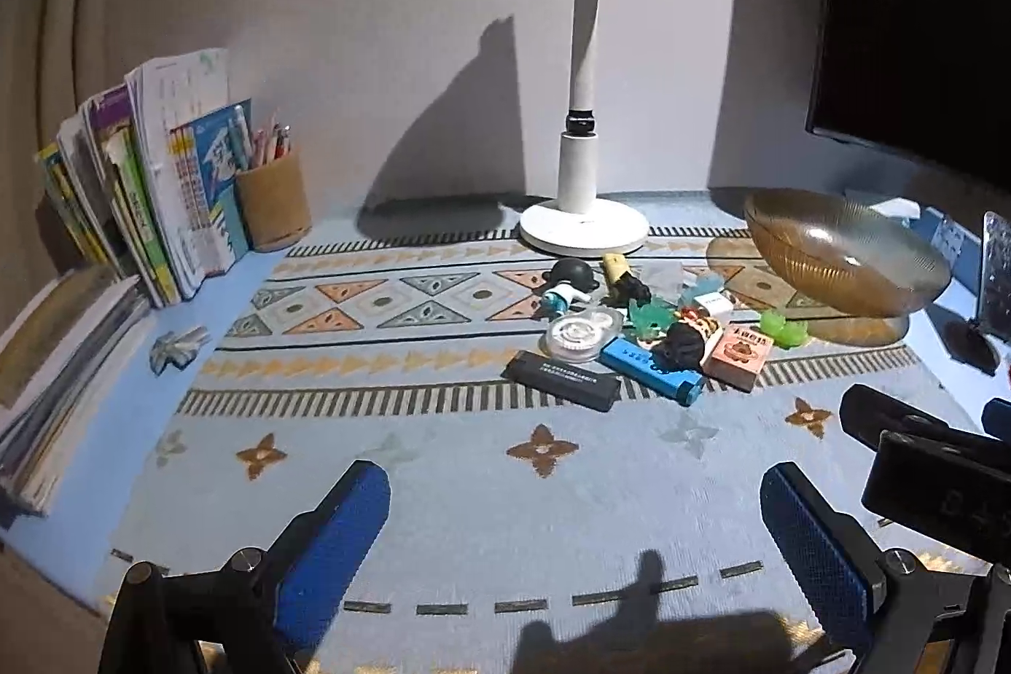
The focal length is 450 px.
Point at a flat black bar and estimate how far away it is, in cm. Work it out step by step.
Position in the image: (563, 381)
Edge pixels: (506, 366), (620, 396)
Apparent size = sqrt((620 - 506)^2 + (396 - 366)^2) = 118 px
True size: about 8.5 cm
Depth = focal length * true size / apparent size = 450 * 8.5 / 118 = 32.4 cm
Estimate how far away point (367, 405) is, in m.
0.299
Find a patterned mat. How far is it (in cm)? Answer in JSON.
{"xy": [460, 477], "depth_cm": 25.6}
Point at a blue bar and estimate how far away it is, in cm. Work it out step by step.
Position in the image: (652, 370)
Edge pixels: (604, 347), (700, 395)
Apparent size = sqrt((700 - 604)^2 + (395 - 347)^2) = 107 px
True size: about 8.2 cm
Depth = focal length * true size / apparent size = 450 * 8.2 / 107 = 34.5 cm
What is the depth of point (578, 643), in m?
0.178
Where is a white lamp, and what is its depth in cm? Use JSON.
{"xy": [582, 156], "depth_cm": 50.4}
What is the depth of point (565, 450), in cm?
27.7
